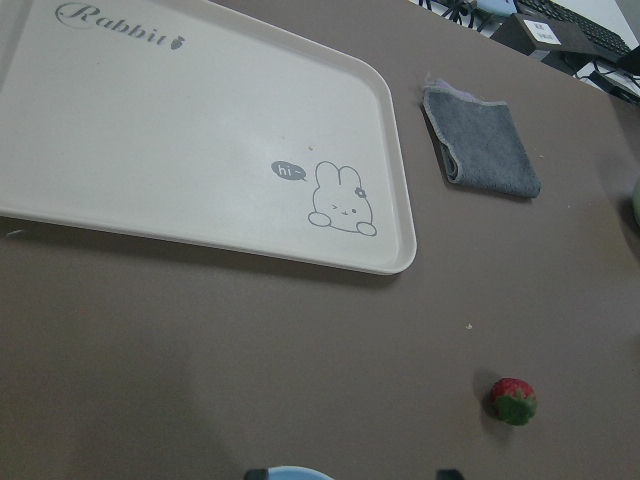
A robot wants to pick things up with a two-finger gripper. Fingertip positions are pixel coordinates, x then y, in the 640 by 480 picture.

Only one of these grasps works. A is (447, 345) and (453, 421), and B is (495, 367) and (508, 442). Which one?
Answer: B

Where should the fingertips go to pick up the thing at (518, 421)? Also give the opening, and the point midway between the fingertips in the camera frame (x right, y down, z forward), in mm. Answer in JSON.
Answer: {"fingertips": [[492, 361], [515, 448]], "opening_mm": 62, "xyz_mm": [135, 119, 343]}

